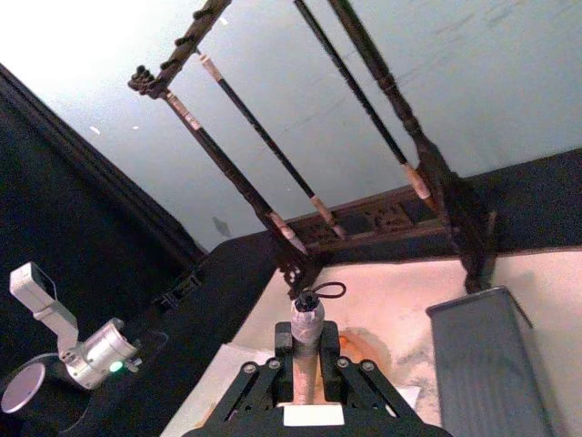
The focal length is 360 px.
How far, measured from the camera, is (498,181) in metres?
0.43

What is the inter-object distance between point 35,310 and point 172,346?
0.36 m

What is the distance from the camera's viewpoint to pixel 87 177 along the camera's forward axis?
3.327 ft

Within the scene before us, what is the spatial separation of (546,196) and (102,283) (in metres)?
1.02

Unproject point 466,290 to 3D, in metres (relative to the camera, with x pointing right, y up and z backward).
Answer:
(0.169, -0.069, -0.340)

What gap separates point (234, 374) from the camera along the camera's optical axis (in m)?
0.48

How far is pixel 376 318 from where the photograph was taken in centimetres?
39.4

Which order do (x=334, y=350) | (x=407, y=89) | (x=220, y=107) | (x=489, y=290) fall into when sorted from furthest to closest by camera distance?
(x=220, y=107) → (x=407, y=89) → (x=489, y=290) → (x=334, y=350)

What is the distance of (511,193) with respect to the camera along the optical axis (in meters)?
0.40

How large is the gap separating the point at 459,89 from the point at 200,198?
0.68 m

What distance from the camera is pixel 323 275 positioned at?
1.754 feet

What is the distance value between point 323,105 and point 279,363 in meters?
0.45

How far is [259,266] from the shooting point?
2.361 ft

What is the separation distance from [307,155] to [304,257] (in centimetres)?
19.4

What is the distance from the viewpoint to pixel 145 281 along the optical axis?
1.05 meters

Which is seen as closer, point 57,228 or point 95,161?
point 57,228

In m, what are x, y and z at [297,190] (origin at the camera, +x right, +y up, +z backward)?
(0.017, 0.055, -0.702)

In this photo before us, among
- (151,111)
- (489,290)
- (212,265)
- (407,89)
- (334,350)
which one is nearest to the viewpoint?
(334,350)

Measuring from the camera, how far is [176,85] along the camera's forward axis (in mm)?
659

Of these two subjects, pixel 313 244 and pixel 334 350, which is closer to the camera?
pixel 334 350

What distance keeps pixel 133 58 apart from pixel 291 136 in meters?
0.35

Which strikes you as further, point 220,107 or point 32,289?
point 220,107

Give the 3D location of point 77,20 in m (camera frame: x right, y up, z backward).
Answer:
(-0.402, 0.377, -0.674)
